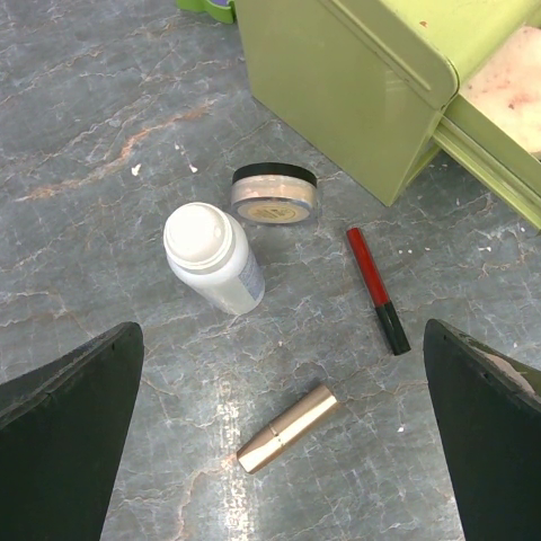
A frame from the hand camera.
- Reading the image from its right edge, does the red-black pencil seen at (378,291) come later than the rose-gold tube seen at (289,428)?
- no
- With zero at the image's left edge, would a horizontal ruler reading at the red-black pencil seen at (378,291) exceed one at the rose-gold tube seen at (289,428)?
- yes
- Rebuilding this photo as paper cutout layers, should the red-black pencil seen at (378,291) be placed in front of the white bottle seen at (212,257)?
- no
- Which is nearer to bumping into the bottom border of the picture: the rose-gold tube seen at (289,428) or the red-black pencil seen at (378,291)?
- the rose-gold tube
